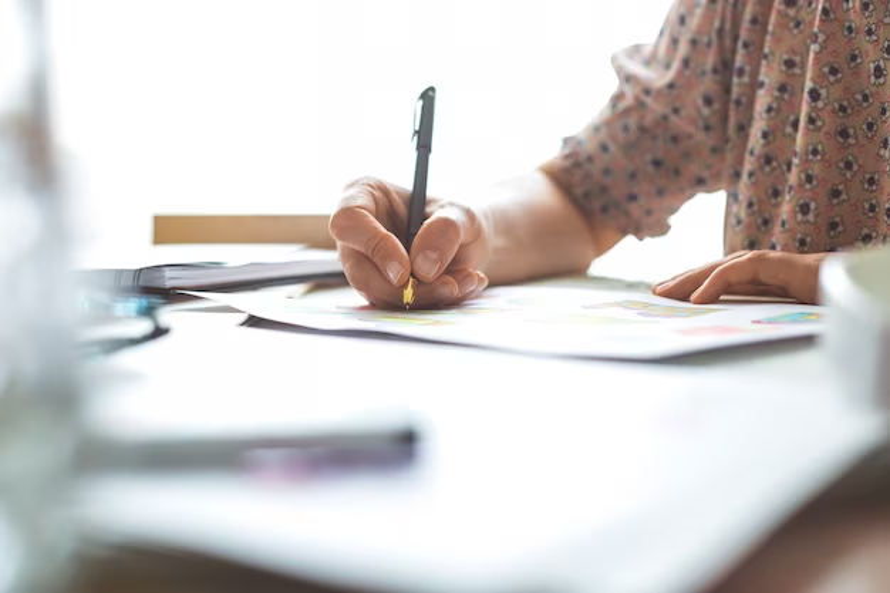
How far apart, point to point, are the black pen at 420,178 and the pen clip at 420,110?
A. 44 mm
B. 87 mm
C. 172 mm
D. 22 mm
A
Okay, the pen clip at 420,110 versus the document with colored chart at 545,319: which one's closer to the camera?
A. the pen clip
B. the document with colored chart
B
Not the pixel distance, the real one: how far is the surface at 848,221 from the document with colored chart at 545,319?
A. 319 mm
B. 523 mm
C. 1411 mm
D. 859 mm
A
